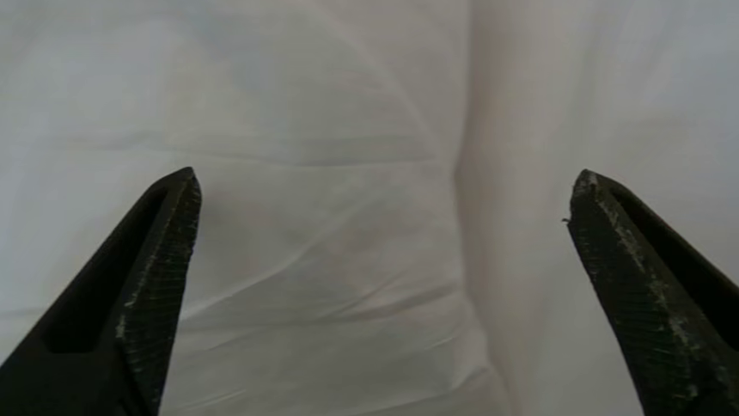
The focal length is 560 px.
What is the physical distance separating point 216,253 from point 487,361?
9.2cm

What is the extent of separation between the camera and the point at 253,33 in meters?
0.131

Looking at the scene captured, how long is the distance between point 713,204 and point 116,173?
159mm

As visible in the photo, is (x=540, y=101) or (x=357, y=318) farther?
(x=540, y=101)

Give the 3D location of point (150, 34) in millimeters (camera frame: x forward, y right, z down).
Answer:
(137, -55, -44)

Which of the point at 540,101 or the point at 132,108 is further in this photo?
the point at 540,101

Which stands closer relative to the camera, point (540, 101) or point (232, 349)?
point (232, 349)

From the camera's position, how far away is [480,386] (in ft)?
0.560

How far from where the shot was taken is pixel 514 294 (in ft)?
0.602

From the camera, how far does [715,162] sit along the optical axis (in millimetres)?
156

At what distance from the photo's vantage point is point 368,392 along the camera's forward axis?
0.511 ft

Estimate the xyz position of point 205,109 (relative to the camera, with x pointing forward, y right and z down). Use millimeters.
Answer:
(136, -41, -24)

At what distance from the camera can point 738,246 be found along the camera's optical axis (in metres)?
0.148

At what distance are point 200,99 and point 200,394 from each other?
0.077 metres

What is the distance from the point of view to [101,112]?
0.474 ft

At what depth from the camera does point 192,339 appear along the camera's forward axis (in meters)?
0.140

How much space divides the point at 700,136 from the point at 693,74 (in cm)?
1.9

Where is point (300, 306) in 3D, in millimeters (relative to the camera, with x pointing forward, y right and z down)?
(142, -18, 25)

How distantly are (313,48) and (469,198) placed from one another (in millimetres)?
87

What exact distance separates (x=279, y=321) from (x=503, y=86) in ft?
0.376

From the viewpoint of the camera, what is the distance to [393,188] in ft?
0.483
